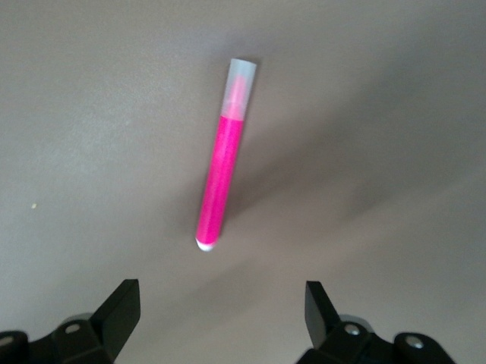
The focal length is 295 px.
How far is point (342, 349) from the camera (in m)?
0.096
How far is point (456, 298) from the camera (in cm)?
25.1
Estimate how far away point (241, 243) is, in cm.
22.9
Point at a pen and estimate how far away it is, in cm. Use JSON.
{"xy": [223, 177], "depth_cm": 20.4}
